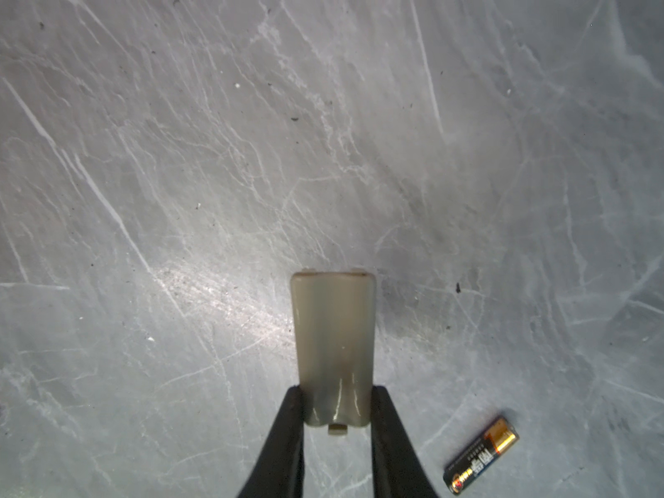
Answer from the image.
the small beige cover panel near (332, 336) or the surface at (392, 247) nearer to camera
A: the small beige cover panel near (332, 336) B: the surface at (392, 247)
A

Depth estimate for the surface at (115, 324), please.
A: 147 millimeters B: 105 millimeters
A

What's the camera depth reading for the surface at (482, 121)?
A: 520 millimeters B: 1103 millimeters C: 245 millimeters D: 116 millimeters
D

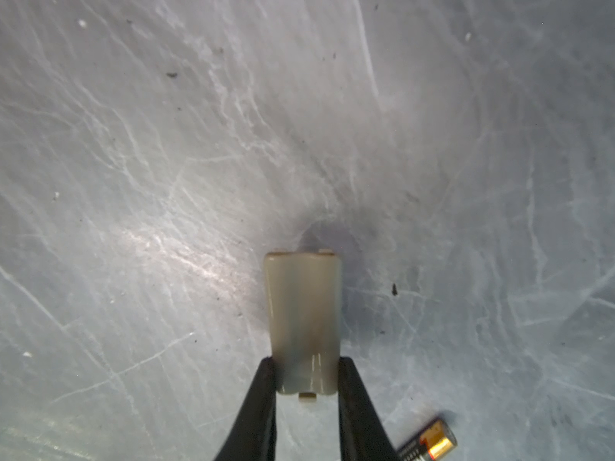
the surface at (141, 314) or the small beige battery cover near (302, 311) nearer to camera
A: the surface at (141, 314) B: the small beige battery cover near (302, 311)
B

Depth estimate for the surface at (531, 238), please.
A: 167 millimeters B: 31 millimeters C: 96 millimeters D: 55 millimeters
C

What's the camera depth reading for the surface at (505, 194)?
A: 131 millimeters B: 189 millimeters C: 63 millimeters D: 91 millimeters
D

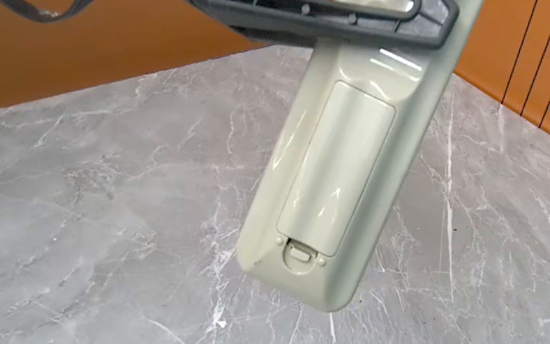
the remote control near (337, 172) or the surface at (507, 179) nearer to camera
A: the remote control near (337, 172) B: the surface at (507, 179)
A

Depth estimate for the surface at (542, 262), please.
A: 228 millimeters B: 440 millimeters C: 118 millimeters
B

What's the camera depth reading for the surface at (346, 146)?
A: 245 millimeters B: 164 millimeters
B

